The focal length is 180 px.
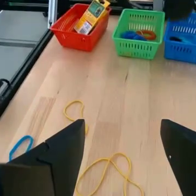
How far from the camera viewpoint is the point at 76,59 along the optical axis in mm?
449

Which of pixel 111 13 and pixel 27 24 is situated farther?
pixel 27 24

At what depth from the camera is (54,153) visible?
0.066 meters

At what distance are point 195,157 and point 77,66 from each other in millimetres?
385

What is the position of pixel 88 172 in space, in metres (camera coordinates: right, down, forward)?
(-0.014, 0.114, 0.272)

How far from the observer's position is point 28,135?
32.0 centimetres

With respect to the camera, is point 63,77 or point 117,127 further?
point 63,77

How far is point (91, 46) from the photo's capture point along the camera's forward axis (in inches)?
17.78

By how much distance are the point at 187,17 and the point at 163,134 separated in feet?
1.570

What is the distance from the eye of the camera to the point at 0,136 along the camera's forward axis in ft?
1.070

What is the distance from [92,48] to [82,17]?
0.369ft

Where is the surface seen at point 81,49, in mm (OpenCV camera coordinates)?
(-43, -127, 470)

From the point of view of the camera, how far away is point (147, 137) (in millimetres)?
300

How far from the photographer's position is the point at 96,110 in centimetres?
34.5

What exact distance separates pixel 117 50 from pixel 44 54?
0.192 metres

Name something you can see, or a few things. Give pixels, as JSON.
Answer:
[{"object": "blue band", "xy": [20, 146]}, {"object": "yellow band", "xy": [109, 159]}]

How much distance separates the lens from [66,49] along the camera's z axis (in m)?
0.478

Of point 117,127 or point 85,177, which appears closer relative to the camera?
point 85,177
